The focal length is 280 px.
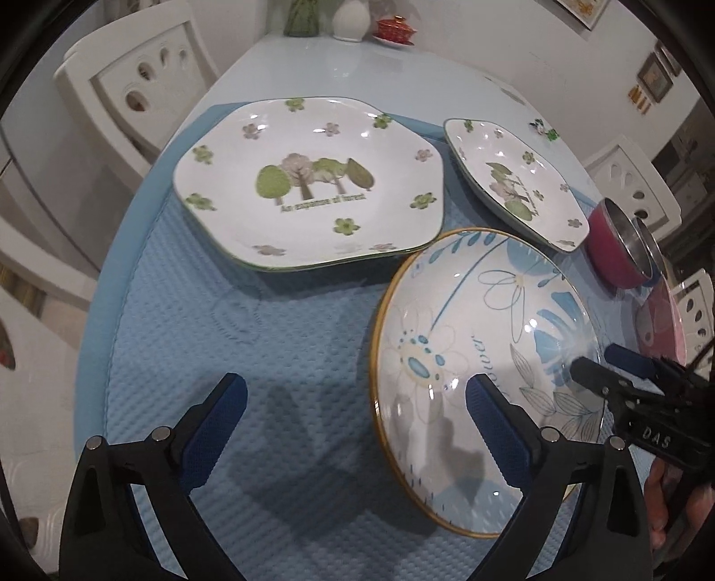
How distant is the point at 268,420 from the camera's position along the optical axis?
0.407 ft

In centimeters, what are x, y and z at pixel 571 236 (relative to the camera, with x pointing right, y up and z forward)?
(21.6, 6.2, 20.5)

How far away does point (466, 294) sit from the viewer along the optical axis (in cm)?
16.7

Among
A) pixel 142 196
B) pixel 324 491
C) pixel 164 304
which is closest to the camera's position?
pixel 324 491

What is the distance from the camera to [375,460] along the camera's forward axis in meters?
0.125

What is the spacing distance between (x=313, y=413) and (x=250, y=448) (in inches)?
1.50

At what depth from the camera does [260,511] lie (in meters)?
0.102

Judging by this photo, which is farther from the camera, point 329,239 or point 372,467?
point 329,239

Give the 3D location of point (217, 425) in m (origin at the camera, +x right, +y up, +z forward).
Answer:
(-0.049, -0.046, 0.082)

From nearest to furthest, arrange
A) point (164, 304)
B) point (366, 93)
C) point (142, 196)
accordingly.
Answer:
point (164, 304) → point (142, 196) → point (366, 93)

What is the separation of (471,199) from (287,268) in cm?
18.6

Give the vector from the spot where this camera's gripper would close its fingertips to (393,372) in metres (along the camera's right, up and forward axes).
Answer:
(0.020, -0.003, 0.005)

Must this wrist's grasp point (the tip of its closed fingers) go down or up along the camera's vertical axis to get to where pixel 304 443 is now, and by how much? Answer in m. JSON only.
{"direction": "down", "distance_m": 0.038}

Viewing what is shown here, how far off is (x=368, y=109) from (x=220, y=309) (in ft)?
0.671

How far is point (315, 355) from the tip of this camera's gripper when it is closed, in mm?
24

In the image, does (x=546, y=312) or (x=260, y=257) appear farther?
(x=546, y=312)

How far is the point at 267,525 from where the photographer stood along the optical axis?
0.099m

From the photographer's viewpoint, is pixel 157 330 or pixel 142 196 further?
pixel 142 196

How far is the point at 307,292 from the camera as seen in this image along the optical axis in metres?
0.156

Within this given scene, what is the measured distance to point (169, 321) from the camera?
0.432 ft

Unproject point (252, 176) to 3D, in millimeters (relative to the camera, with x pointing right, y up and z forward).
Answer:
(-76, 89, 178)

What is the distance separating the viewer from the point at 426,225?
15.6 centimetres

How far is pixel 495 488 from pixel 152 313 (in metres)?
0.228

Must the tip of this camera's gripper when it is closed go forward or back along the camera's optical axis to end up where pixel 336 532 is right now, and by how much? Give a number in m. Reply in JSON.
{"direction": "back", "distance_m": 0.027}

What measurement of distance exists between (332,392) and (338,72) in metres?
0.446

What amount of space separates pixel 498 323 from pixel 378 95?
12.82 inches

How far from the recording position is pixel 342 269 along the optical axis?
6.55 inches
